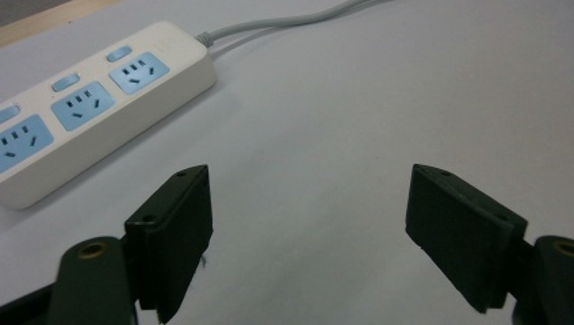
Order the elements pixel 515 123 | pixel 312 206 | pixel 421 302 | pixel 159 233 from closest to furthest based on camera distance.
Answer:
pixel 159 233 → pixel 421 302 → pixel 312 206 → pixel 515 123

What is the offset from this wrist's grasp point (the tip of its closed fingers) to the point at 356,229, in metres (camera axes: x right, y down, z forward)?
(0.030, 0.031, 0.055)

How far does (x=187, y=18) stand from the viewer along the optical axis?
0.297 m

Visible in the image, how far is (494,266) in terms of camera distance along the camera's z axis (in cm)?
6.8

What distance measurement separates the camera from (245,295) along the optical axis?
0.153 m

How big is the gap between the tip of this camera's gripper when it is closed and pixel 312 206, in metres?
0.067

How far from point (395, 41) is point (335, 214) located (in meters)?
0.174

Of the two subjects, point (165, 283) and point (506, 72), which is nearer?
point (165, 283)

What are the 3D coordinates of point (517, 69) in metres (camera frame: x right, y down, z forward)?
(0.186, -0.075, 0.235)

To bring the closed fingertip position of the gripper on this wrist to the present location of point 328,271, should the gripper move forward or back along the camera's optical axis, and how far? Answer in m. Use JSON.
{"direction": "forward", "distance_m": 0.044}

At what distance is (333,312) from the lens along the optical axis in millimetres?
147

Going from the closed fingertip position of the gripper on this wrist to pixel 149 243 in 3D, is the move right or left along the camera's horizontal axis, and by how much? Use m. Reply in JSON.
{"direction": "left", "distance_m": 0.041}

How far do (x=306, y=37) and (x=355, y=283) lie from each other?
211mm

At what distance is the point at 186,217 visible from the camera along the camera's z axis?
7.9 cm

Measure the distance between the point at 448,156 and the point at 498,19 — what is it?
182 mm

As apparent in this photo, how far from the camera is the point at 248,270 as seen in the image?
6.30 inches

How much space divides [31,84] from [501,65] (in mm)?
399

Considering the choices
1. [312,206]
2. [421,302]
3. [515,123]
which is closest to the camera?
[421,302]

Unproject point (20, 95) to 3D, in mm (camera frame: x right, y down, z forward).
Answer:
(-186, -47, 204)

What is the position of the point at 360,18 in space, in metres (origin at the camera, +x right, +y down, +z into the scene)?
(0.070, -0.138, 0.279)

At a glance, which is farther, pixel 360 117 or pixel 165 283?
pixel 360 117

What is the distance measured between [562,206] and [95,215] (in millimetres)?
281

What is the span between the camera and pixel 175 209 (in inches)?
2.93

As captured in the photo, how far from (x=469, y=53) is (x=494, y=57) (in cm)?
2.1

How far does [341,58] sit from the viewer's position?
0.813 feet

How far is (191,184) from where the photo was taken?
0.281 feet

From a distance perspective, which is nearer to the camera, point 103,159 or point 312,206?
point 312,206
